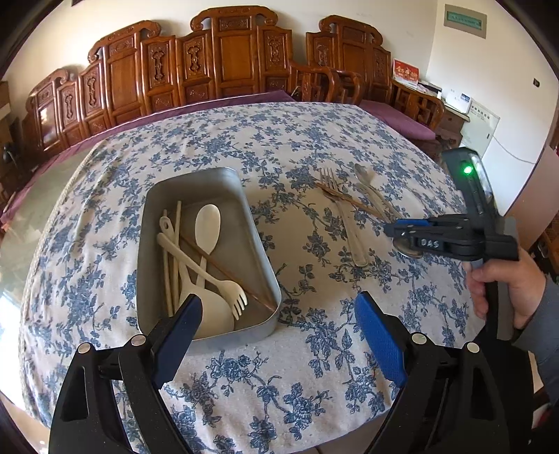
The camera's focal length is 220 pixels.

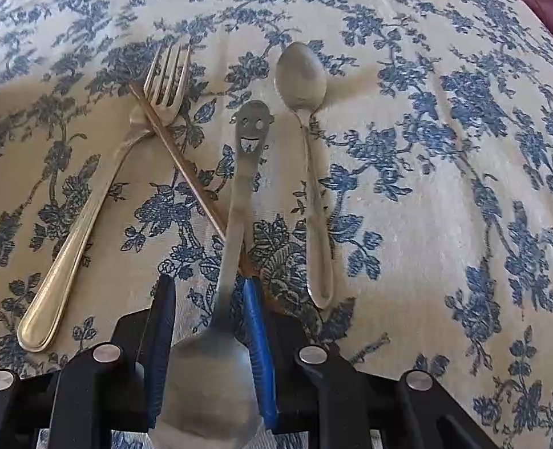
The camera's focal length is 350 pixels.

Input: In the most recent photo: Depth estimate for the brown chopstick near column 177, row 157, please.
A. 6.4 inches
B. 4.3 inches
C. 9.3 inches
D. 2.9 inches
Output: A
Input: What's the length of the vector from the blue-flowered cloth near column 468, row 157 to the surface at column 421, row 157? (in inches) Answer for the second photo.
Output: 1.3 inches
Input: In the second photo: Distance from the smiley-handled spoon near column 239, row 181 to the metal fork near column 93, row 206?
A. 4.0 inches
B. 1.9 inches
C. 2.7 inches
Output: C
